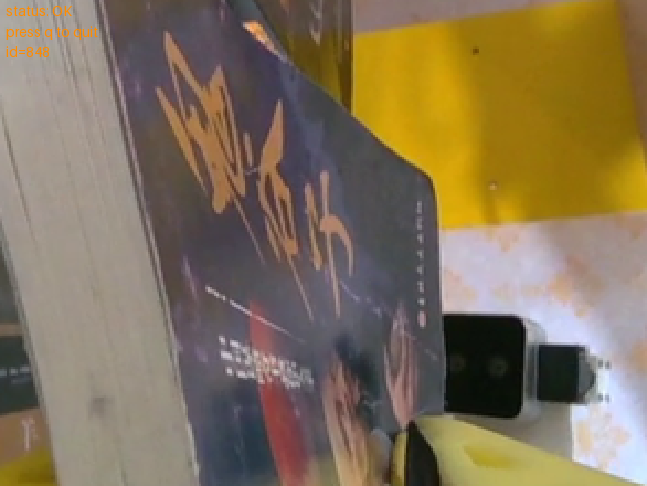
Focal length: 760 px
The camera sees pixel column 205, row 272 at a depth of 7 centimetres.
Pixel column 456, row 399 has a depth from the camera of 32 centimetres.
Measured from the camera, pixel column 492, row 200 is 68 centimetres away.
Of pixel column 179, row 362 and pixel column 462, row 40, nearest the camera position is pixel column 179, row 362.
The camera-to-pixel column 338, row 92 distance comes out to 39 centimetres.
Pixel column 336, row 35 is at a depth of 39 centimetres.
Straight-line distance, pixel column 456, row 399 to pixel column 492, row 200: 38 centimetres.
